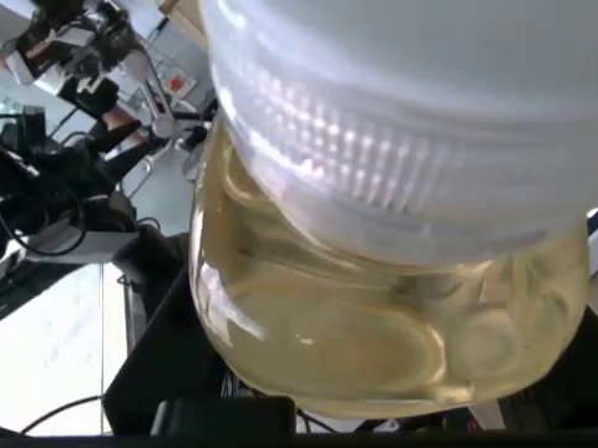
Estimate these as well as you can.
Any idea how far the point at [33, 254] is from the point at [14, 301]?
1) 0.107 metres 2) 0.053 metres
1
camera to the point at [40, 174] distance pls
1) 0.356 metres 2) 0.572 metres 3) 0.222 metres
2
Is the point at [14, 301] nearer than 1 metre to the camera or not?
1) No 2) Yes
2
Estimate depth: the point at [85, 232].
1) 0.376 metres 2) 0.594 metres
2
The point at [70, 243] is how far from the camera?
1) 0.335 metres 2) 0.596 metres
2
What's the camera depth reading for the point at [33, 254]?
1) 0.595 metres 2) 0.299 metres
1
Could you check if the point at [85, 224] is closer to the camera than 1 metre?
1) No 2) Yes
2
